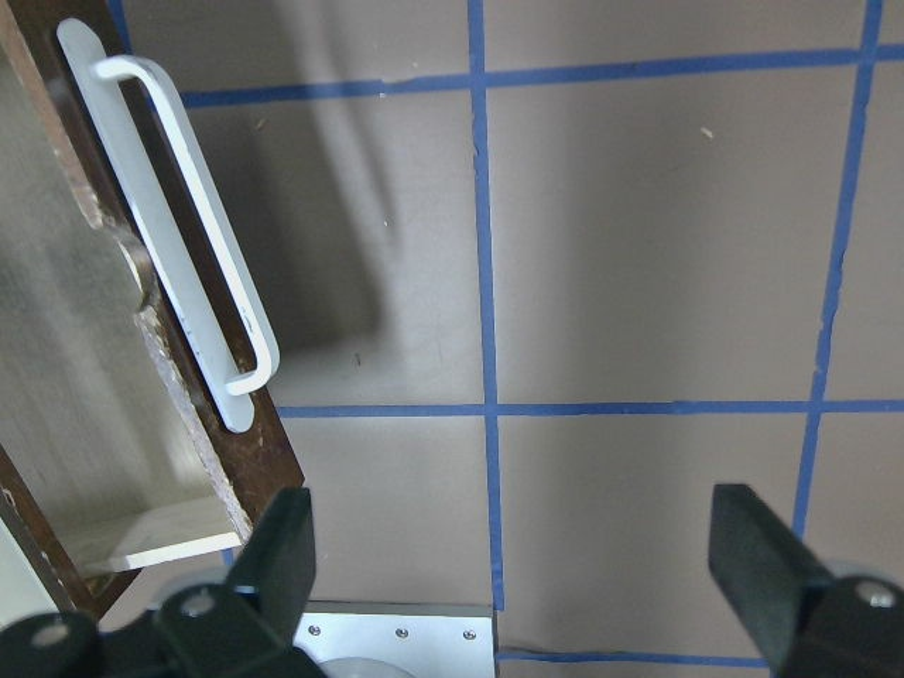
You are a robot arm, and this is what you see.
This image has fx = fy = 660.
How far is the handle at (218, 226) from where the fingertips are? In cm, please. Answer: ~21.9cm
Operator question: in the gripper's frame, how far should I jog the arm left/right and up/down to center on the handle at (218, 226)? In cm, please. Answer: 13.1cm left; 5.7cm up
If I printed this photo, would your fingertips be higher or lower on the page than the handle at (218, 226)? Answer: lower
